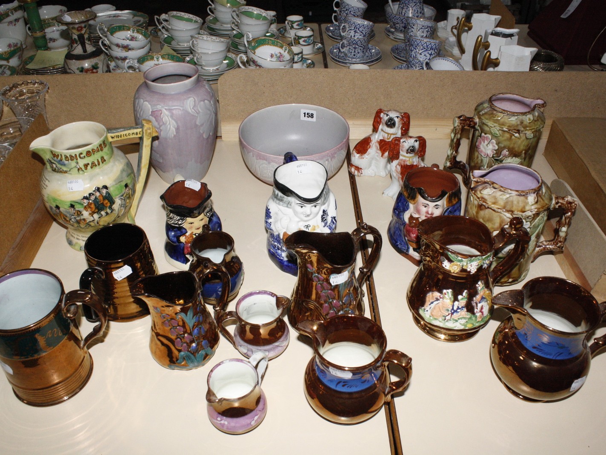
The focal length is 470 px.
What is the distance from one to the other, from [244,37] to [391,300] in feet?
4.91

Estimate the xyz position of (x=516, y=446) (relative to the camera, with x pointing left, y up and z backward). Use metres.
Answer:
(-0.42, -0.43, -0.92)

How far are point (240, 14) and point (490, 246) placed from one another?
1718 mm

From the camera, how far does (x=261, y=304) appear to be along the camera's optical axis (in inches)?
42.7

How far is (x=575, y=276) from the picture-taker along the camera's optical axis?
1261 millimetres

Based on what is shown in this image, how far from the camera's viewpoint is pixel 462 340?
1113 millimetres

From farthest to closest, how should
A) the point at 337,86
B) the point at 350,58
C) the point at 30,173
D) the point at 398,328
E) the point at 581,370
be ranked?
the point at 350,58 → the point at 337,86 → the point at 30,173 → the point at 398,328 → the point at 581,370

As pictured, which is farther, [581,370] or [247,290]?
[247,290]

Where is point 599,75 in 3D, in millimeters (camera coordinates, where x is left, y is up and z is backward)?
(-1055, 541, -1663)

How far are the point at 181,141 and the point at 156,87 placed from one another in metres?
0.17

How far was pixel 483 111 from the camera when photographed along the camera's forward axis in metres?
1.45

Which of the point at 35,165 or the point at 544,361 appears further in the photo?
the point at 35,165

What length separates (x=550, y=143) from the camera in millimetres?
1708

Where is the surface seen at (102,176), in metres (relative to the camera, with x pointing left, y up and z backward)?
(0.52, 0.13, -1.22)

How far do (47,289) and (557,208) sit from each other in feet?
4.29

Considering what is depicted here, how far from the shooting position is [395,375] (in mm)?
1060

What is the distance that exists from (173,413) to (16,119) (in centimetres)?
130

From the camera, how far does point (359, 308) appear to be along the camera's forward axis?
1.10m

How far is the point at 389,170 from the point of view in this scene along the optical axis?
1569mm

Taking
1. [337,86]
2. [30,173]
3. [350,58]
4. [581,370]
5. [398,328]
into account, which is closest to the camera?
[581,370]

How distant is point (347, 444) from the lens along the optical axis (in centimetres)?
93

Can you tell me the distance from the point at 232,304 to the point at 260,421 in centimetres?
34

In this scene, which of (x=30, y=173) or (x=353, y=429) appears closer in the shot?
(x=353, y=429)
